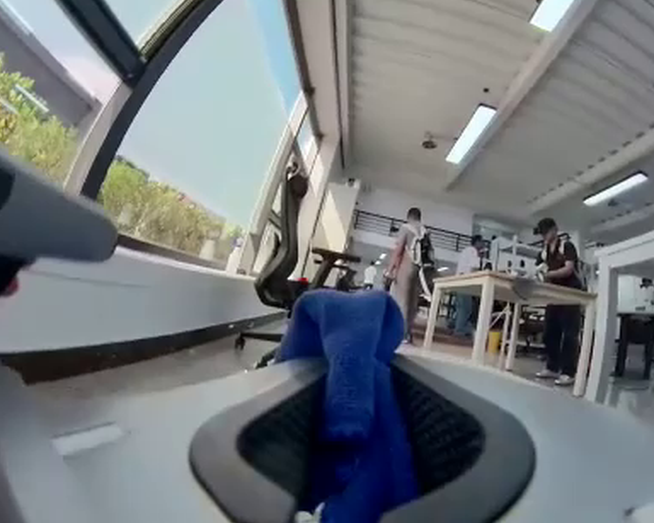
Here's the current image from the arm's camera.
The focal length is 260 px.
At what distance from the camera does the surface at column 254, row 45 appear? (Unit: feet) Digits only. 4.7
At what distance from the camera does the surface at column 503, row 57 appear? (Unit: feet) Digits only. 5.2
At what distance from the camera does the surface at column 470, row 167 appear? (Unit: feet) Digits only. 11.6
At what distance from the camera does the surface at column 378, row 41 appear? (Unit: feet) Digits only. 6.3
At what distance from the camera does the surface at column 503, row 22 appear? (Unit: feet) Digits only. 4.2
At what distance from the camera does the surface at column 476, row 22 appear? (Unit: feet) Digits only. 4.5
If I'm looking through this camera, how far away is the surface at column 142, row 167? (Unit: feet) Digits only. 3.4
